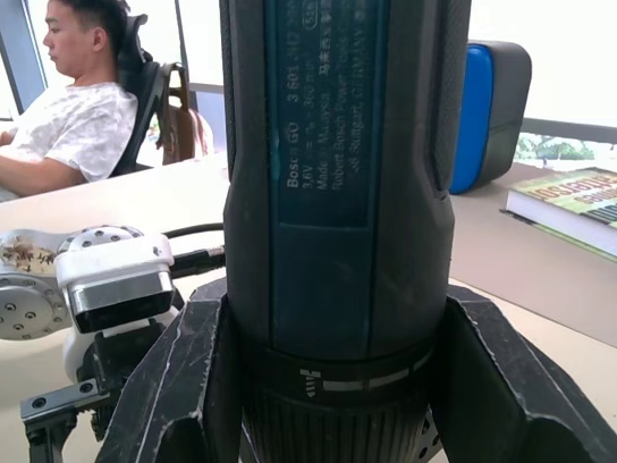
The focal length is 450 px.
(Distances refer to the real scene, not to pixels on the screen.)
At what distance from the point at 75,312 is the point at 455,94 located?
16.1 cm

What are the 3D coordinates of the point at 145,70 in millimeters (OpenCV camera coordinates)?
(-469, -463, 1271)

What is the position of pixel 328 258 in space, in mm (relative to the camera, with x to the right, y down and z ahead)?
(3, 4, 64)

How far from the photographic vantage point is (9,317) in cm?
24.8

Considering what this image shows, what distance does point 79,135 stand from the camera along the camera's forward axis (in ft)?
3.766

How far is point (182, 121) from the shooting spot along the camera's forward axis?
4.515 feet

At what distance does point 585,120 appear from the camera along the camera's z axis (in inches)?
33.25

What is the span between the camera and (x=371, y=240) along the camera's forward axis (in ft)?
0.205

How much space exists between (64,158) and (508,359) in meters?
1.244

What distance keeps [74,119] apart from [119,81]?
0.637 ft

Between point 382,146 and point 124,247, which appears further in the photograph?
point 124,247

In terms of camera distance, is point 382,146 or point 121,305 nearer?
point 382,146

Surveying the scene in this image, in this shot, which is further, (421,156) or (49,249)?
(49,249)

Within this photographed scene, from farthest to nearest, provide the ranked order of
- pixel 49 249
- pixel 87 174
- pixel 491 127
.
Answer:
pixel 87 174 > pixel 491 127 > pixel 49 249

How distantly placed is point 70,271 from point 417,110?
0.531ft

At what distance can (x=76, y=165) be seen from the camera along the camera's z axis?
111.2 cm

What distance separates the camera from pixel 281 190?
6.3cm

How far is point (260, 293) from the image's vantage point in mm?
68

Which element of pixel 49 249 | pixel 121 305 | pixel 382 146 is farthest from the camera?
pixel 49 249

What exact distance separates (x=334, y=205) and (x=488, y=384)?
33 millimetres

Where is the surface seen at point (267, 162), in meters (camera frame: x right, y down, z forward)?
(-0.006, -0.010, 0.063)

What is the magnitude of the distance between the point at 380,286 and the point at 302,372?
19 millimetres

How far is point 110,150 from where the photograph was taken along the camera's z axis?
3.864ft
